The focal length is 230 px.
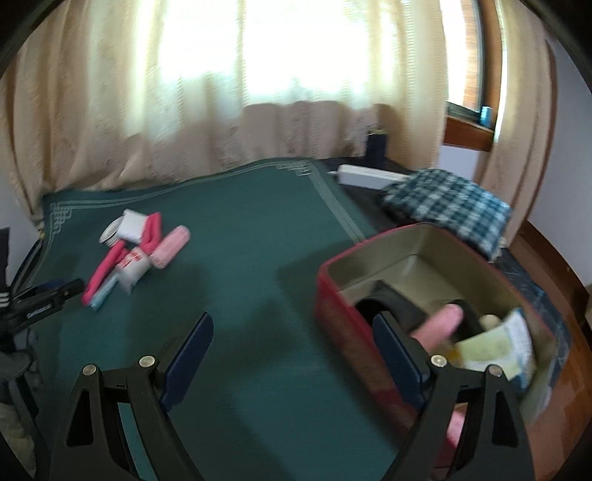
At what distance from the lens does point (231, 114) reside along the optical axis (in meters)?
0.41

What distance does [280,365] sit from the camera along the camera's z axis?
0.18 metres

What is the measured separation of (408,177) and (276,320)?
33.9 centimetres

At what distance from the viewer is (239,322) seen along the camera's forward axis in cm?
22.1

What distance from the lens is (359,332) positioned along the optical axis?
0.15 metres

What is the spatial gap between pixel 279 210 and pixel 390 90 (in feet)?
1.56

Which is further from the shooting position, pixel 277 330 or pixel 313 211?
pixel 313 211

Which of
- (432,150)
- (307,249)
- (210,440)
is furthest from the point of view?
(432,150)

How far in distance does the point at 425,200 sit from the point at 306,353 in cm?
27.9

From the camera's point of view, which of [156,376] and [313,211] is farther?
[313,211]

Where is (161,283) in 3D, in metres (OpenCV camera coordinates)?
(-0.170, 0.040, 0.262)

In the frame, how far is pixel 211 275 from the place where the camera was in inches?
10.65

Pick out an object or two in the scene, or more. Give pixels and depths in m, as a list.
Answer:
- red tin (355, 340): 0.155 m

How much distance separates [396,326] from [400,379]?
0.086ft

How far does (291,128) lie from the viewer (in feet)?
1.61

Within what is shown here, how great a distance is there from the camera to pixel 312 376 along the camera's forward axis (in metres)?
0.18

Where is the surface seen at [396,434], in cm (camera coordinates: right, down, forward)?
(8.6, 14.8, 12.5)

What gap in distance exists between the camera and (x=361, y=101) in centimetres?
45.9
